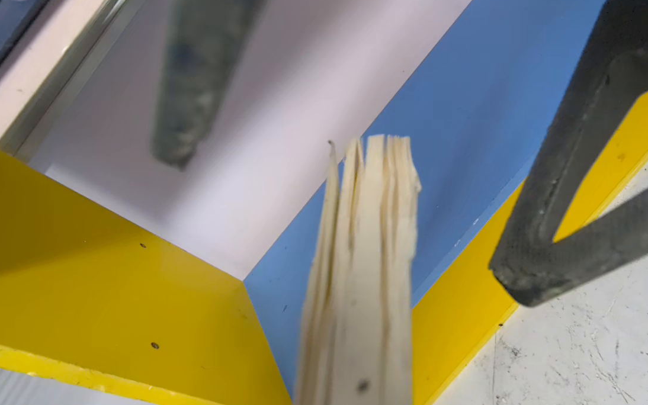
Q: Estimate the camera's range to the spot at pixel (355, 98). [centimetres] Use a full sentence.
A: Measured from the camera, the spot at pixel (355, 98) is 55.3cm away.
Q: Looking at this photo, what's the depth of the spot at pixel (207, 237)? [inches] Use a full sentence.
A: The distance from the camera to the spot at pixel (207, 237) is 19.5in.
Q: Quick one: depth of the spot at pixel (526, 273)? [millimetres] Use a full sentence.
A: The camera is separated from the spot at pixel (526, 273) by 92mm.
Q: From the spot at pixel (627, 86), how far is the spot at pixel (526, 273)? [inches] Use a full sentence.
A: The vector from the spot at pixel (627, 86) to the spot at pixel (526, 273) has a length of 2.1in.
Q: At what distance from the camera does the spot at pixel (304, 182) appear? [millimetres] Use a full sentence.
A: From the viewpoint of this photo, the spot at pixel (304, 182) is 542mm away.
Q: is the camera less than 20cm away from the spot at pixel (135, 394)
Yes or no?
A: no
